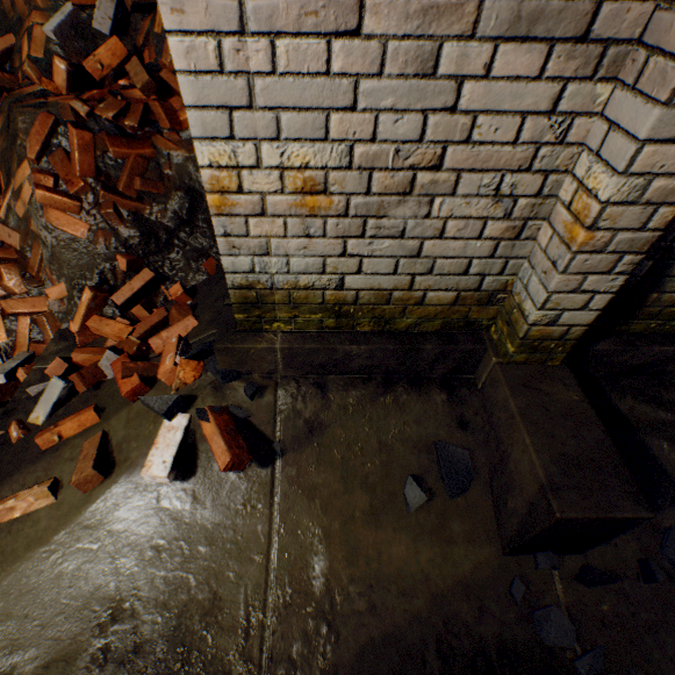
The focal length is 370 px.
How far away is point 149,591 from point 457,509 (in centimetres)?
142

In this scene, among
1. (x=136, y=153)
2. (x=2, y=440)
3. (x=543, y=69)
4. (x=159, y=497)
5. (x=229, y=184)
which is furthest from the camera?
(x=136, y=153)

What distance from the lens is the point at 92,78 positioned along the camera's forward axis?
2.87 meters

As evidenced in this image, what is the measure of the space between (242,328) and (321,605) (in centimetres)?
128

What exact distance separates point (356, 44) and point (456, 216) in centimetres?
68

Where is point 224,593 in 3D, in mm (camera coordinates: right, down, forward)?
(-485, 1092, 1603)

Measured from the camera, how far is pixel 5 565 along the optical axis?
161 cm

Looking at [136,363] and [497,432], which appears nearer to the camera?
[497,432]

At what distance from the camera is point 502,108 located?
3.82ft

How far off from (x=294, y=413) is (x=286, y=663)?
985mm

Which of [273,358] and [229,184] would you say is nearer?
[229,184]

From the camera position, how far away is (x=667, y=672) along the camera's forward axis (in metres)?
1.54

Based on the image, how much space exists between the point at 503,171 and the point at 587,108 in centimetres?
28

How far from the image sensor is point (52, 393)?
2105mm

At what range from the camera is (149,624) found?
1.53 metres

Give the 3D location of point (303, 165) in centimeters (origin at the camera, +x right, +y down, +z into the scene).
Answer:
(-12, -60, 127)

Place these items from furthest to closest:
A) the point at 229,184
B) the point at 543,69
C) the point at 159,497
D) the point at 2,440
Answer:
the point at 2,440 → the point at 159,497 → the point at 229,184 → the point at 543,69

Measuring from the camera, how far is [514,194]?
1.38 meters

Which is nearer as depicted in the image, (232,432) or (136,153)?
(232,432)

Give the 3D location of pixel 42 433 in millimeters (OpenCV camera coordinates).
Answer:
(-1609, 524, 1979)

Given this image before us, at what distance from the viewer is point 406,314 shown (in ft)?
6.02

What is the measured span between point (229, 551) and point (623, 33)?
2303 millimetres

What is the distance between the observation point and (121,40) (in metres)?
2.81
